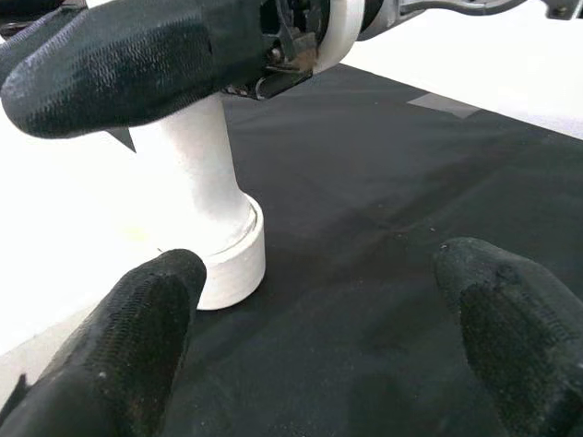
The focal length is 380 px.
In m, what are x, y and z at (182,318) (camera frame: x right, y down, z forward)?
(-0.025, 0.022, 0.085)

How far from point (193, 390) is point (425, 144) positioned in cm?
34.9

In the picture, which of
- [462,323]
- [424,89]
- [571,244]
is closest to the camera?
[462,323]

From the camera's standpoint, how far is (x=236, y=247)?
206 millimetres

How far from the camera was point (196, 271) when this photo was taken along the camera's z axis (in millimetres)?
96

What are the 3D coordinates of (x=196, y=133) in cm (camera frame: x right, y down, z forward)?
(-4.0, -3.6, 16.2)

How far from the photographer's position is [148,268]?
0.083m

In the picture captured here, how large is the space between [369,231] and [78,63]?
0.248 m

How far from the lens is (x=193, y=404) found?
0.598 feet

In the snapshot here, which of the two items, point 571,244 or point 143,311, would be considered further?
point 571,244

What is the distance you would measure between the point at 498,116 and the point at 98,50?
0.483 metres

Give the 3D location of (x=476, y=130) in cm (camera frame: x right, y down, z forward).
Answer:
(20.8, -9.9, 42.5)

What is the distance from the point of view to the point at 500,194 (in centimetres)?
33.6

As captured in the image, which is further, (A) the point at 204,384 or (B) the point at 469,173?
(B) the point at 469,173

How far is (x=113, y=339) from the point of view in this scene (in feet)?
0.212

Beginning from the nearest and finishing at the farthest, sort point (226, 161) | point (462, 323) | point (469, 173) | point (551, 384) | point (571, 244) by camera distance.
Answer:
point (551, 384), point (462, 323), point (226, 161), point (571, 244), point (469, 173)

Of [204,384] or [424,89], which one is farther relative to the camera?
[424,89]

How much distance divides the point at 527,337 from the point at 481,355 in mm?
15

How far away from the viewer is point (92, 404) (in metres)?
0.057

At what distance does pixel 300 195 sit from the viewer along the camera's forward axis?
333mm

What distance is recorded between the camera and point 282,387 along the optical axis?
0.191 metres

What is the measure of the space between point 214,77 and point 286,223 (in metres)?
0.217

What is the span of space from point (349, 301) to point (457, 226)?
0.123 meters
